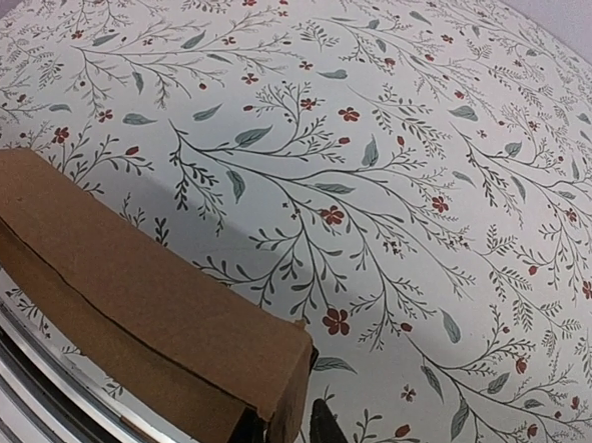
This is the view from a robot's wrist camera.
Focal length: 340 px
Which side would I find the paper box at x=129, y=270 on relative to my fingers, left or right?
A: right
B: left
-> B
Fingertips to the metal rail at x=19, y=400: how far?
A: 22.0 centimetres
B: 40.3 centimetres
-> A
How far must the end effector move forward until its tips are level with the paper box at x=129, y=270?
A: 3.9 centimetres
B: 2.2 centimetres
C: 1.2 centimetres
D: 7.1 centimetres
-> A
Looking through the gripper camera, what's the vertical distance between the gripper's aim line and the paper box at x=129, y=270?
A: down 2.7 centimetres
B: up 2.7 centimetres
-> B
